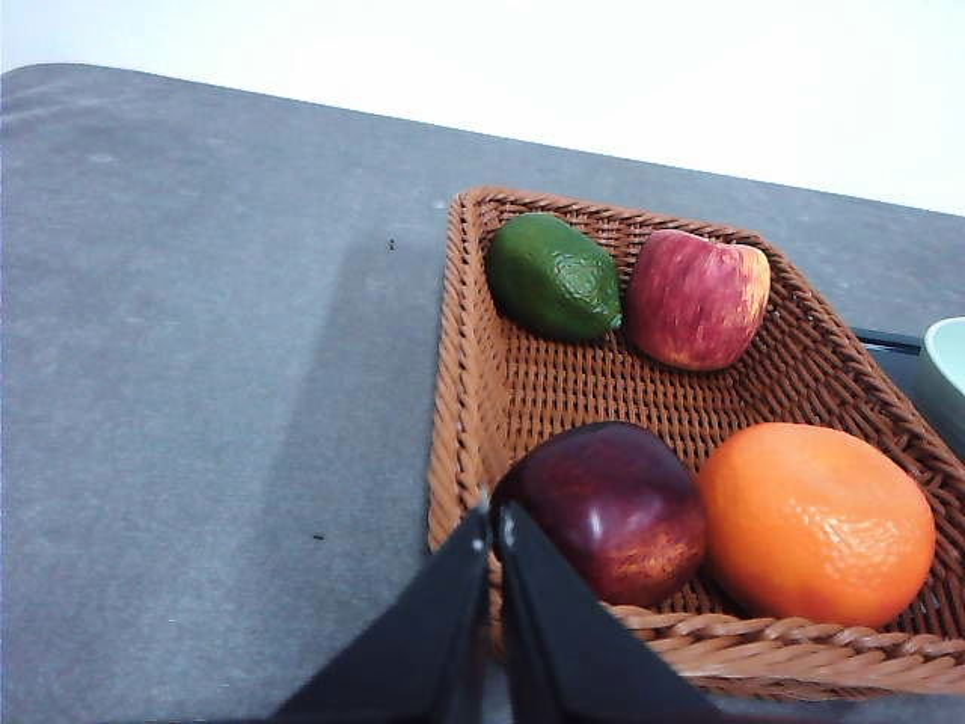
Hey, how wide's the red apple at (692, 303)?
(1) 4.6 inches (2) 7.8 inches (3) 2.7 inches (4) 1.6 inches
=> 3
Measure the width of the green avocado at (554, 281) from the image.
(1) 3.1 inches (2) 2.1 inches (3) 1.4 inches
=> 1
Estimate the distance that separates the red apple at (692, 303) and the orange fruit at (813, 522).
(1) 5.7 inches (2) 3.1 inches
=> 1
